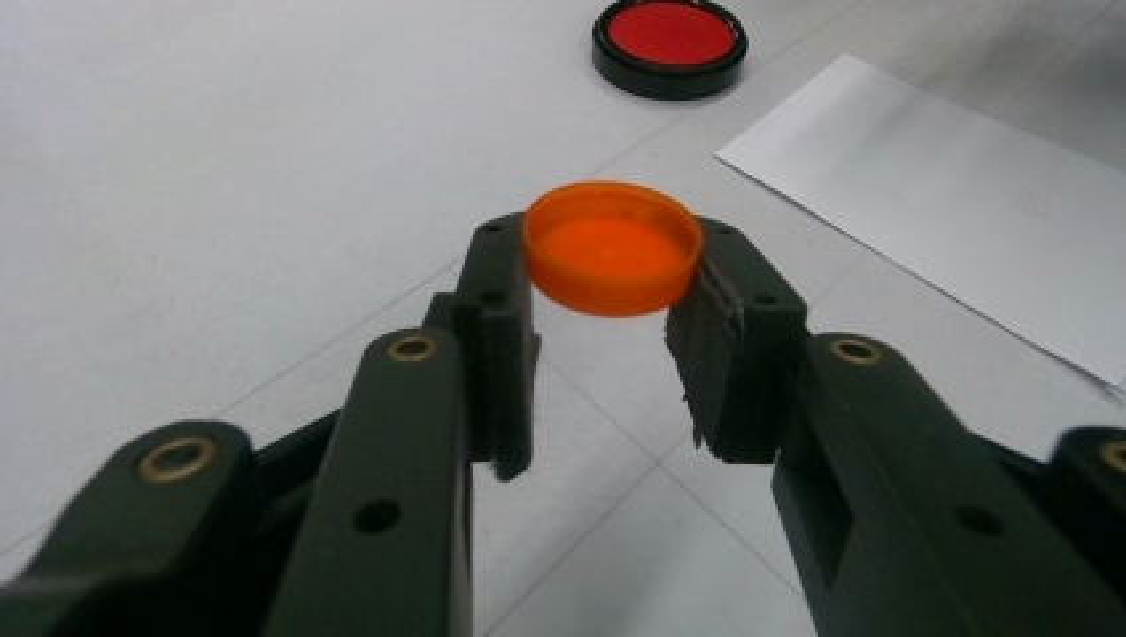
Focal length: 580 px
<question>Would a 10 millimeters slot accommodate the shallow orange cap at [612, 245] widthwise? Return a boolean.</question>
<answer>false</answer>
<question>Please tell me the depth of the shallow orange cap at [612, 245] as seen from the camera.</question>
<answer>Its depth is about 109 millimeters.</answer>
